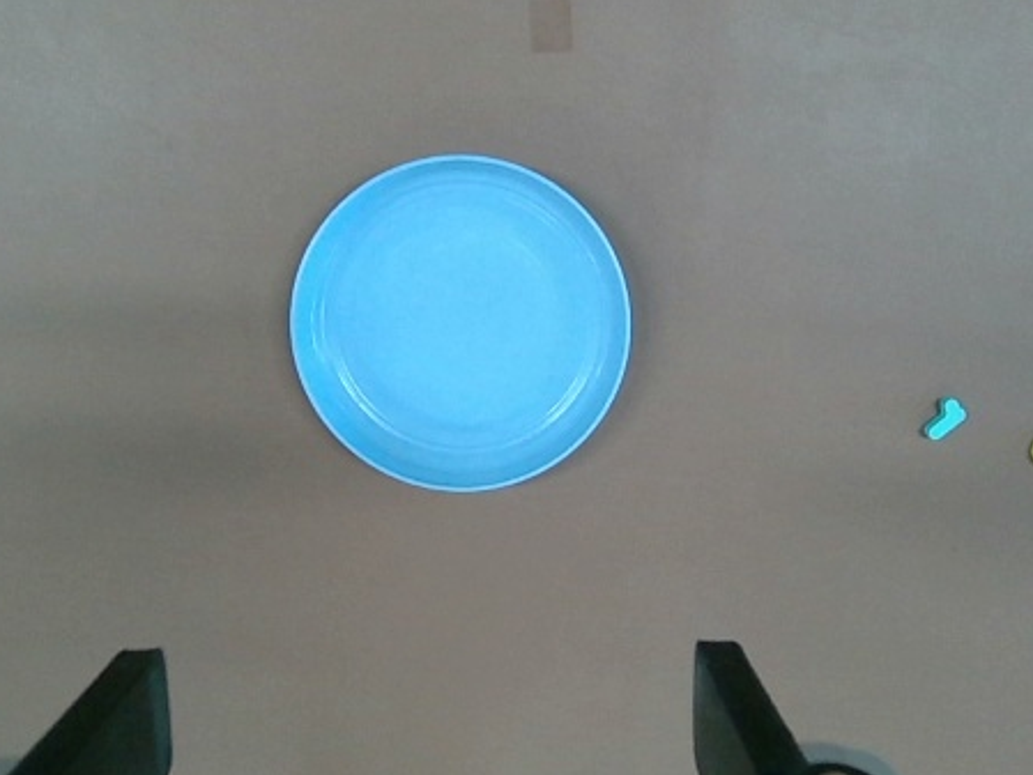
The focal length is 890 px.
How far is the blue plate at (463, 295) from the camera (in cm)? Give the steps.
True span ≈ 19.7 cm
Opposite edges: (291, 324), (629, 324)
Span in pixels = 629 - 291 = 338 px
Distance from the camera = focal length · true span / span in pixels = 890 · 19.7 / 338 = 51.9 cm
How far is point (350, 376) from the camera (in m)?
0.541
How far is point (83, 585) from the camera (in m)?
0.577
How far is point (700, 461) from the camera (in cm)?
55.3
